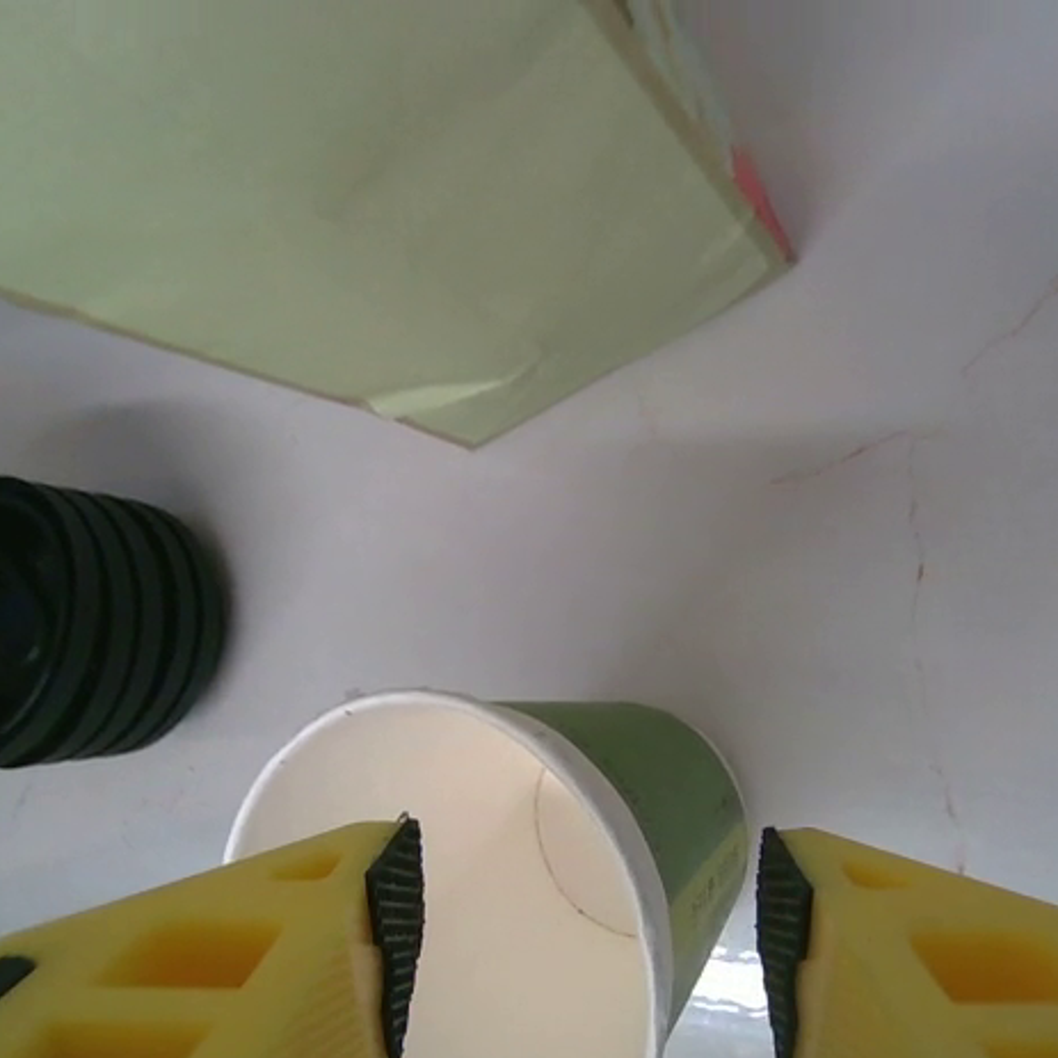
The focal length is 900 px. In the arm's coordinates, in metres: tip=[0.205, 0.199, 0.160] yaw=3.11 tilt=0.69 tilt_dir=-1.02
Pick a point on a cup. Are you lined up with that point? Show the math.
Cup: at (650, 787)
Where the gripper would land if lowered vertically: (828, 732)
Gap right in the picture ≈ -0.020 m
Gap up in the picture ≈ -0.005 m
Picture right, in the arm's axes = (cos(yaw), sin(yaw)) = (cos(3.11), sin(3.11)) = (-1.000, 0.032)
Picture up, in the arm's axes = (-sin(yaw), cos(yaw)) = (-0.032, -1.000)
Move = gap right × picture right + gap up × picture up = -0.020 × (-1.000, 0.032) + (-0.005) × (-0.032, -1.000) = (0.020, 0.004) m
New position = tip + move = (0.205, 0.199) + (0.020, 0.004) = (0.225, 0.203) m
Length of the move = √(0.020² + 0.004²) = 0.02040 m
Lined up (within 0.02 m)? 0.02040 ≥ 0.02, so no
